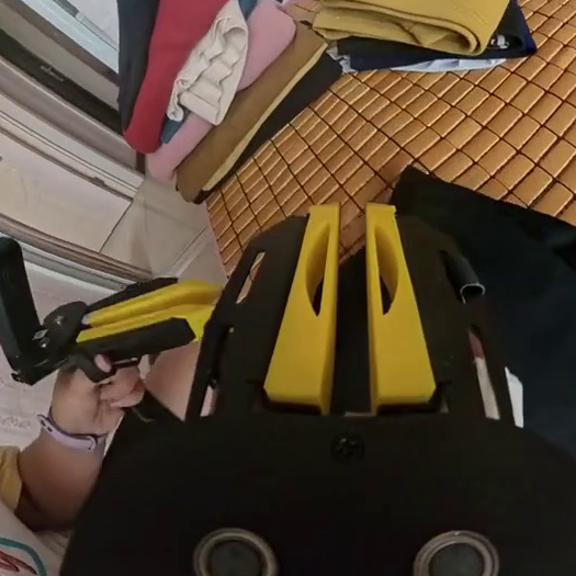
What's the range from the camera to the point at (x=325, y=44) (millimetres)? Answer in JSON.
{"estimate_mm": 318}
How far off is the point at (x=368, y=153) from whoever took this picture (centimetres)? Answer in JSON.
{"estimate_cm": 32.1}
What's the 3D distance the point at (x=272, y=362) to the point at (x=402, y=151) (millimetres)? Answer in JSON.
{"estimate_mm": 304}
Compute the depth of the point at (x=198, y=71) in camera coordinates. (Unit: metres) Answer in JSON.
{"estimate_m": 0.326}
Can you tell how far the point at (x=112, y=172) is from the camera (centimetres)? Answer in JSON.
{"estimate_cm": 203.4}
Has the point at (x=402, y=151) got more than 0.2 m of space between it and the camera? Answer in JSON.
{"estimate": true}
